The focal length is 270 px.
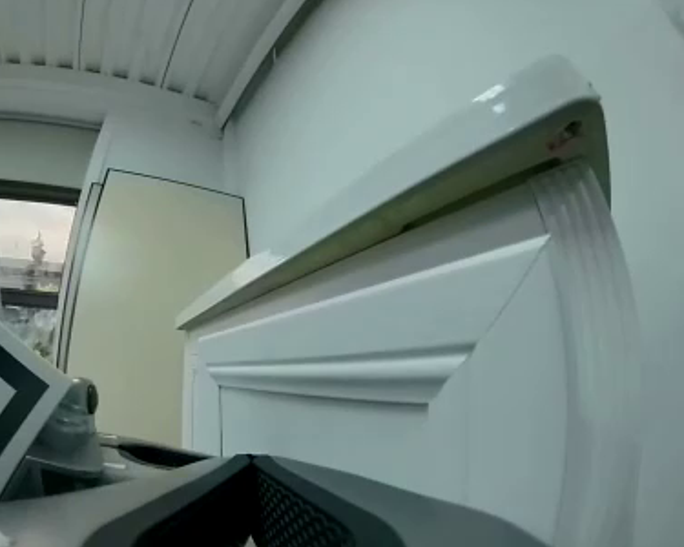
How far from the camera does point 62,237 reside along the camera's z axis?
1.421m

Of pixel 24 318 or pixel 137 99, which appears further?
pixel 137 99

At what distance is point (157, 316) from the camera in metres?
1.106

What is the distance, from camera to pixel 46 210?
4.480 ft

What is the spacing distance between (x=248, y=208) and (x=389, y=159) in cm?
168.6

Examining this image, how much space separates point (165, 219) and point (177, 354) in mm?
816

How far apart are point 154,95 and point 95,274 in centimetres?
191.8

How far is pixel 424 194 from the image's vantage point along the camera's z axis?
0.825 feet

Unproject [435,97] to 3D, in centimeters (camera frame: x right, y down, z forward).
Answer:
(31.6, -55.8, 86.2)

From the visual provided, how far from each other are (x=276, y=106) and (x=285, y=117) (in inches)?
9.02

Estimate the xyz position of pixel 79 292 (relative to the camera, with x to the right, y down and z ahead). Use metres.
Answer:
(-1.178, 0.036, 0.896)

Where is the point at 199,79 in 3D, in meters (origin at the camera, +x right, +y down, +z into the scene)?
(-1.111, -1.793, 2.053)

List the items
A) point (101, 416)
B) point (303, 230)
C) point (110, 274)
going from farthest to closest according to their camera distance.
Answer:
point (110, 274) → point (101, 416) → point (303, 230)

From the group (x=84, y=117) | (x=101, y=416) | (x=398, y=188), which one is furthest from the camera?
(x=84, y=117)

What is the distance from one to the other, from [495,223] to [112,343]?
52.94 inches

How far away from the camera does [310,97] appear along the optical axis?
142.7cm

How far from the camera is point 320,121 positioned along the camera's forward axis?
52.33 inches

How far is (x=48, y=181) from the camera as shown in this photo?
1.348 metres

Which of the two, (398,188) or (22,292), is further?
(22,292)

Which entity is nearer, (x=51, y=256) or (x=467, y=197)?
(x=467, y=197)

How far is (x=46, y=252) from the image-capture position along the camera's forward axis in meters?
1.311

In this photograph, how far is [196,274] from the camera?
1.352m

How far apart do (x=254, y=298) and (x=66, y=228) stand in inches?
84.83
